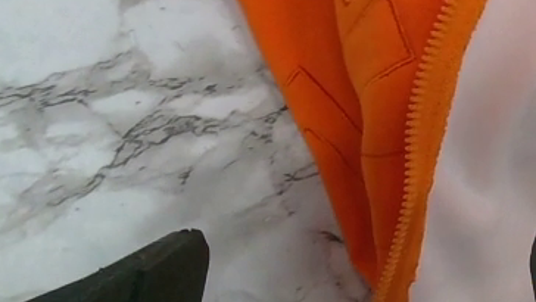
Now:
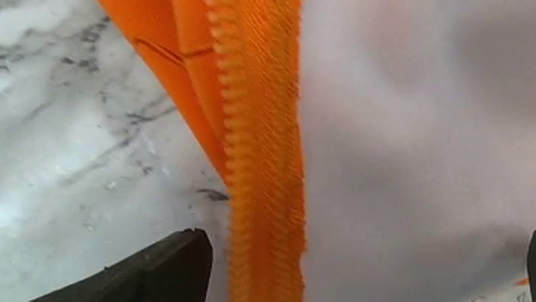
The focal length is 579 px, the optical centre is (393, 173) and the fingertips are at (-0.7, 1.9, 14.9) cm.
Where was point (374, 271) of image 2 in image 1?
out of view
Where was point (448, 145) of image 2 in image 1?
[504, 227]
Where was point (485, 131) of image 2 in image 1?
[526, 222]
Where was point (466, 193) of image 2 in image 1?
[508, 260]
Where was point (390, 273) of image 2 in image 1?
out of view
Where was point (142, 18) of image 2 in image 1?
[314, 117]
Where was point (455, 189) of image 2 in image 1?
[503, 256]
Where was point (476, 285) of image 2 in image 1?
out of view
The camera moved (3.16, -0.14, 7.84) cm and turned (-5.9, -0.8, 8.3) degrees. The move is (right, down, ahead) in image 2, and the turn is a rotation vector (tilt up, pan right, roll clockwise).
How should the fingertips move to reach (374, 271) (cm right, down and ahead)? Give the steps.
Same point in image 1: out of view, so can't triangulate
Depth by eye ≈ 13.5 cm
Right of the camera = (x - centre x) · depth / focal length = (374 - 393) · 13.5 / 579 = -0.4 cm
Down from the camera = (y - centre y) · depth / focal length = (271 - 173) · 13.5 / 579 = 2.3 cm
Offset = (right, down, depth) - fingertips = (-0.4, 2.3, 13.5) - (-0.7, 1.9, 14.9) = (0.3, 0.4, -1.4) cm
Would closing now pinch that exact spot? yes
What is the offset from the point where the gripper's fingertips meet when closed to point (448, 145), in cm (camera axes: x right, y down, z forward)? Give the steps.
Same point in image 1: (504, 227)
Lens distortion: small
Without the rotation = (504, 227) rotated by (5.9, 0.8, -8.3) degrees = (514, 150)
Shift in x = 514 - 448 = 66 px
Pixels from centre = 514 - 393 = 121 px
Depth = (focal length · move right - pixels from centre · move ahead) / shift = (579 · 3.16 - 121 · 7.84) / 66 = (1829.64 - 948.64) / 66 = 881 / 66 = 13.3 cm
Right of the camera = (x - centre x) · depth / focal length = (448 - 393) · 13.3 / 579 = 1.3 cm
Down from the camera = (y - centre y) · depth / focal length = (145 - 173) · 13.3 / 579 = -0.6 cm
Offset = (right, down, depth) - fingertips = (1.3, -0.6, 13.3) - (-0.7, 1.9, 14.9) = (2.0, -2.5, -1.6) cm
Would closing now pinch that exact spot? no
